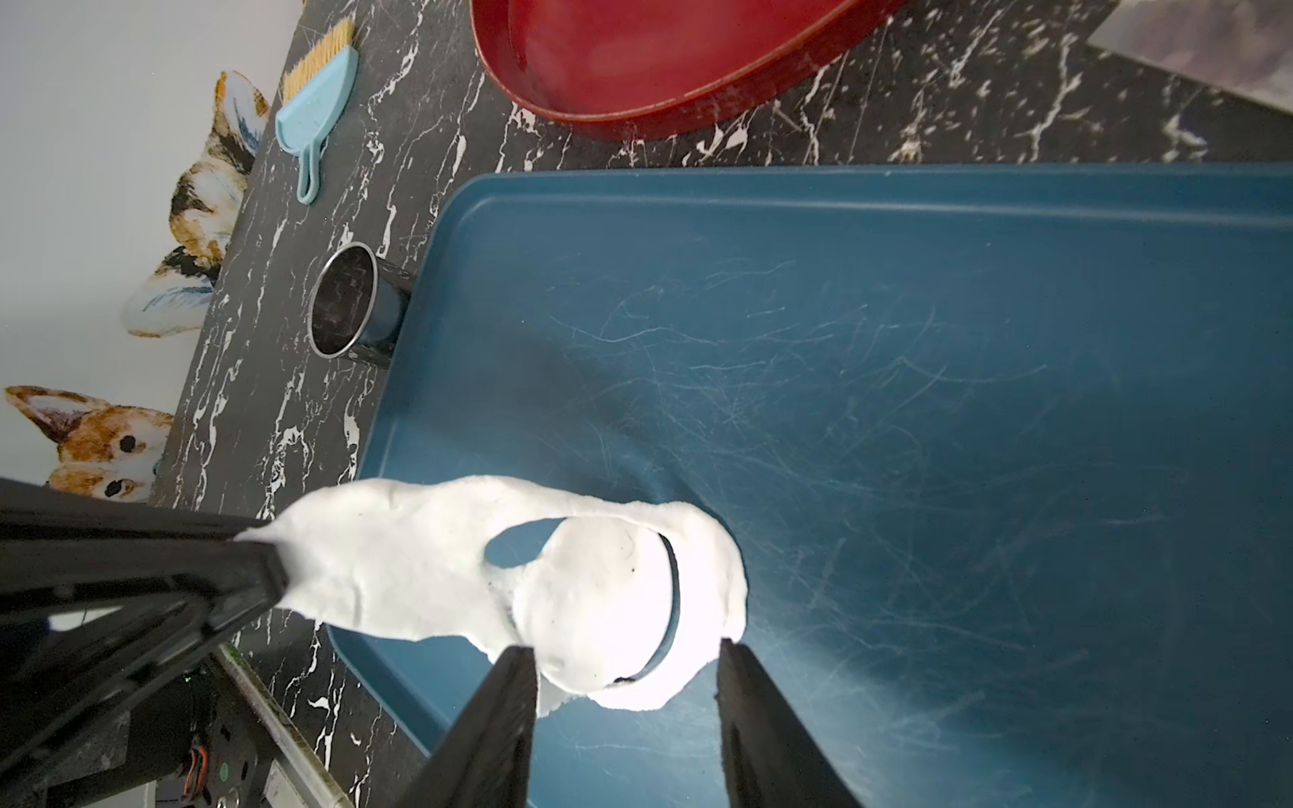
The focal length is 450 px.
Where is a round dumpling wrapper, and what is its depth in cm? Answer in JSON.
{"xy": [594, 601], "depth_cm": 17.6}
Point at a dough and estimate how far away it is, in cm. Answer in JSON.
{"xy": [391, 559], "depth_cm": 14.0}
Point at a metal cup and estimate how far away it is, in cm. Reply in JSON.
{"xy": [354, 300], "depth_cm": 29.2}
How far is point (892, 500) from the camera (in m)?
0.144
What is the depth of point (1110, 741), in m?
0.112
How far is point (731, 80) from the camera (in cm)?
17.8
